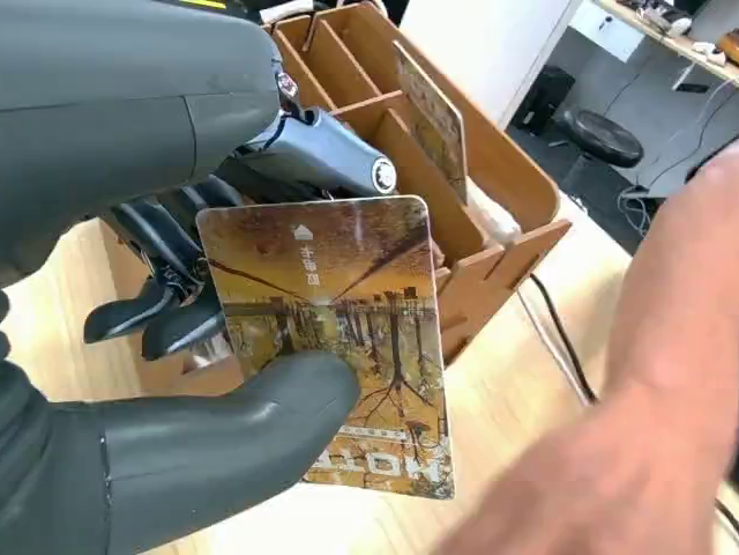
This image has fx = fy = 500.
Prompt: For this image, determine the depth of point (495,87). In centimeters, please. A rough figure will do.
Response: 58cm.

Prompt: Compare the depth of point (724,523) and point (471,290). Which is farther?
Response: Point (724,523).

Prompt: Compute the norm of the vector from point (495,87) to point (470,237). In centimeters, please. A rough figure will do.
Response: 42cm.

Prompt: Point (470,237) is how far from the camera? In centimeters, please. A rough figure will do.
Response: 22cm.

Prompt: Estimate the real-world distance between point (471,290) and point (724,523). In centimeters, please. A rough figure will do.
Response: 24cm.

